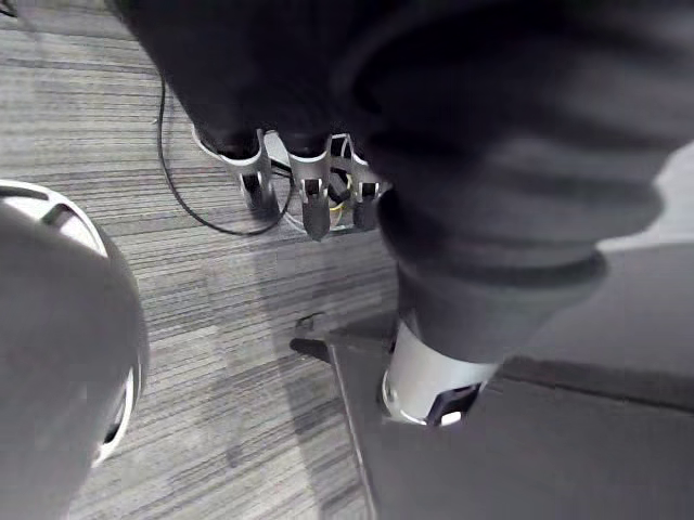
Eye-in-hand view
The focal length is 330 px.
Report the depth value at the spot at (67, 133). 49 cm
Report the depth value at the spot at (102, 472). 46 cm
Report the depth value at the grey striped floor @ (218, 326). 57 cm
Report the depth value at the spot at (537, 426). 18 cm
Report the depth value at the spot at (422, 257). 7 cm
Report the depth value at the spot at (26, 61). 46 cm
